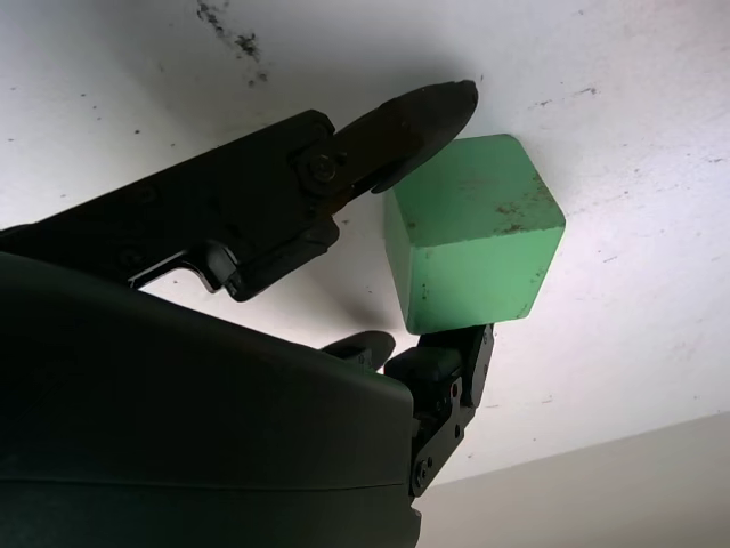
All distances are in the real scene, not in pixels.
Measured point to point, the spot at 257,416 and the spot at 673,414 are 0.567 m apart.
Comparing the green block at 475,233 and the spot at 184,368, the smaller distance from the camera belongs to the spot at 184,368.
Of the spot at 673,414 and the spot at 245,151, the one in front from the camera's view is the spot at 245,151.
